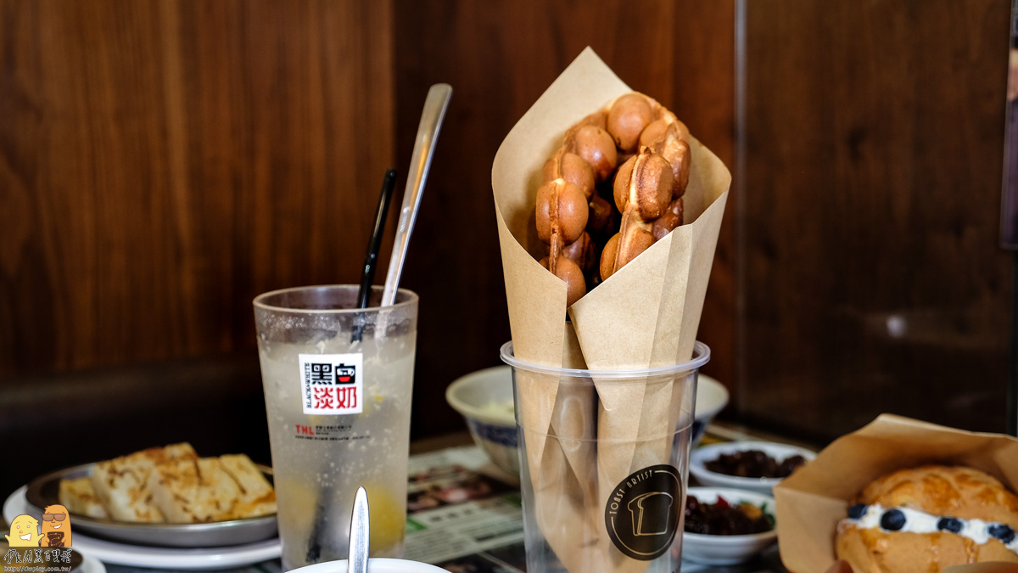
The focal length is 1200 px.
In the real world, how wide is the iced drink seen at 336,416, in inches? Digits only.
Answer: 2.9
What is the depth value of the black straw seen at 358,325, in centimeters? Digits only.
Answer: 60.8
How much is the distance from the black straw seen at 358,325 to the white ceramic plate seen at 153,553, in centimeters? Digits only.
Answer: 18.8
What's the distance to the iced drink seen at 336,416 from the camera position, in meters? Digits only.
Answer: 0.609
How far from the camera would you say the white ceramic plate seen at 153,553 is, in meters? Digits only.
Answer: 0.669
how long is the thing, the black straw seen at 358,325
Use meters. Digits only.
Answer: 0.208
